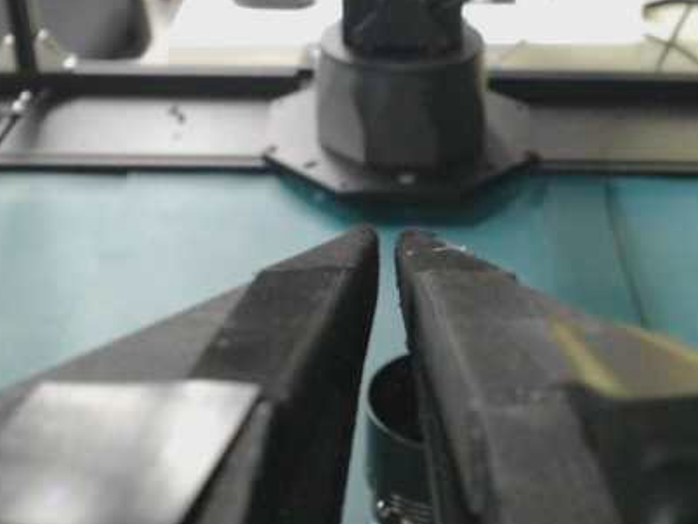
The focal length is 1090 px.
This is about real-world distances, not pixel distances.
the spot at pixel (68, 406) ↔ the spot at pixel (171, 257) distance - 66 centimetres.
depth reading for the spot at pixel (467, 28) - 76 centimetres.
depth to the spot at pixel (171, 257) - 72 centimetres.
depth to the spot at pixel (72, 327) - 65 centimetres.
